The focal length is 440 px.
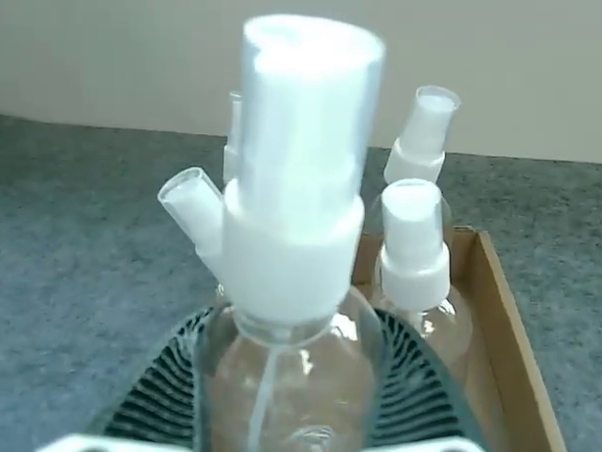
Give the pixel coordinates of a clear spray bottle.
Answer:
(282, 395)

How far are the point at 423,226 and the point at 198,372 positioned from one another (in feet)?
0.24

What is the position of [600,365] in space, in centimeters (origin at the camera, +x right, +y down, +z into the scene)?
(15.8, 7.4, 22.9)

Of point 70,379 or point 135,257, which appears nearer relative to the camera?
point 70,379

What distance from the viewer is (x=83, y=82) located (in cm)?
53.2

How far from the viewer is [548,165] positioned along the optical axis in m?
0.37

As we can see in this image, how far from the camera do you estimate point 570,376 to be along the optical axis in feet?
0.74

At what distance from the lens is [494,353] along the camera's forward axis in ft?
0.75

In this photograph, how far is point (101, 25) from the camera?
471 millimetres

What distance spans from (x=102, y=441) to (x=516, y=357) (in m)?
0.18

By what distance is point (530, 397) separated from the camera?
184 mm

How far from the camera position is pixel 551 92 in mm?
345

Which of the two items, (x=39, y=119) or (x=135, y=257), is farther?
(x=39, y=119)

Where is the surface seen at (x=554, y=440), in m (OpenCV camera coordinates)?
(0.097, 0.082, 0.166)

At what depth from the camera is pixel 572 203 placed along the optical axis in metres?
0.33

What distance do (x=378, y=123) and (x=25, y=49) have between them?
433 mm

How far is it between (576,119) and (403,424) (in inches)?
14.05

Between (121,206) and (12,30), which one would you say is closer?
(121,206)
